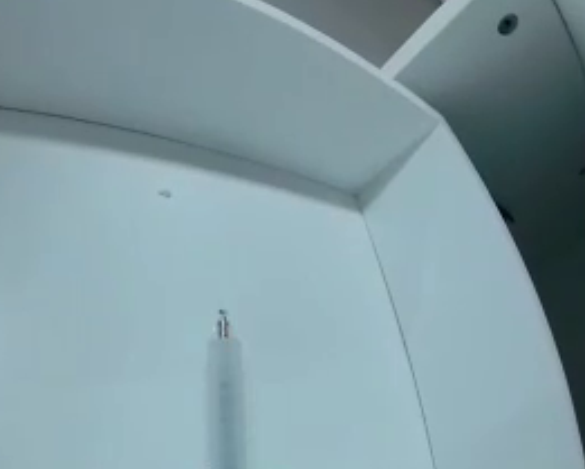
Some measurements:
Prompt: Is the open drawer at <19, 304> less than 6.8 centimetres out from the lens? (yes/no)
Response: no

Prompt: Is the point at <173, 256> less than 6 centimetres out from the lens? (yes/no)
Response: no

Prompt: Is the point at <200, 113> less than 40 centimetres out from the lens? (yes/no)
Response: yes

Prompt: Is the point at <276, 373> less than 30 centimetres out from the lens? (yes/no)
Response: yes

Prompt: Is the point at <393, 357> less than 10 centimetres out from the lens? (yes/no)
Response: no

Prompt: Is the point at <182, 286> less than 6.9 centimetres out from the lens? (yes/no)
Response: no

